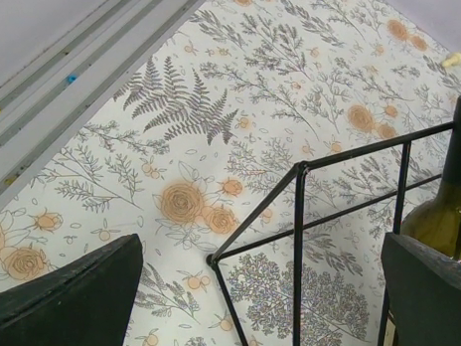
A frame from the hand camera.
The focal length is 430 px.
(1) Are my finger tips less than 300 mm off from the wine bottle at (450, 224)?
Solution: Yes.
